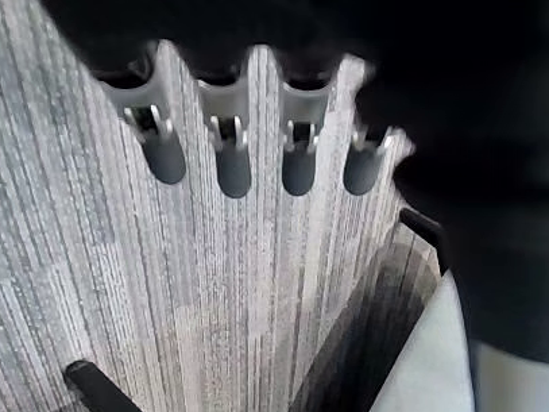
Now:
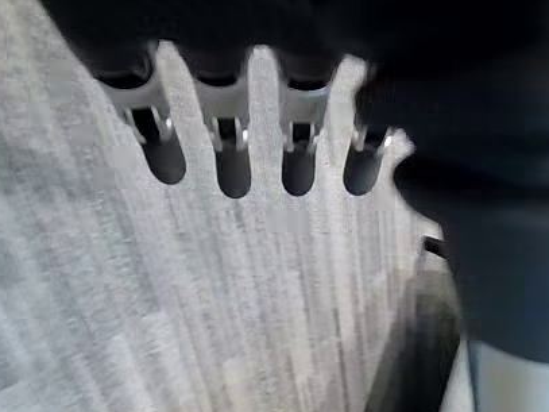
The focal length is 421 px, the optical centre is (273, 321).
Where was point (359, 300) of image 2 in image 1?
[328, 262]
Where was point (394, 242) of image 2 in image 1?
[374, 208]
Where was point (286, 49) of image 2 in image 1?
on the gripper
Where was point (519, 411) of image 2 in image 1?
on the gripper
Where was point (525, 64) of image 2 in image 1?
on the gripper
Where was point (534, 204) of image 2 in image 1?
on the gripper
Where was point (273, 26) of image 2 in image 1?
on the gripper
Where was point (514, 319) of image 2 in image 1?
on the gripper
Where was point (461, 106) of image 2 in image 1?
on the gripper
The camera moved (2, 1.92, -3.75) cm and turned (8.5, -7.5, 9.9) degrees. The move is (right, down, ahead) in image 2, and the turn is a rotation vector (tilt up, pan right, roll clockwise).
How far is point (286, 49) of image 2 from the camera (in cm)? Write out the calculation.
Match in image 1: it moves with the camera, so can't triangulate
Estimated depth ≈ 7.0 cm
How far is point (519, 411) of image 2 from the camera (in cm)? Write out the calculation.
Match in image 1: it moves with the camera, so can't triangulate
Estimated depth ≈ 6.6 cm
